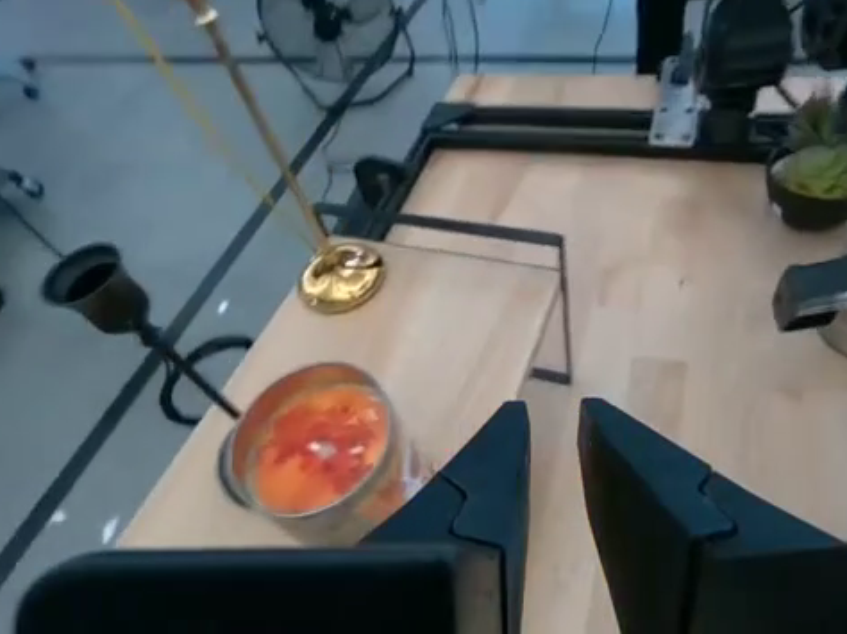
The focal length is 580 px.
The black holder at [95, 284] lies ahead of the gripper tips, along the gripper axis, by 5.0 inches.
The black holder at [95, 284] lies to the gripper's left.
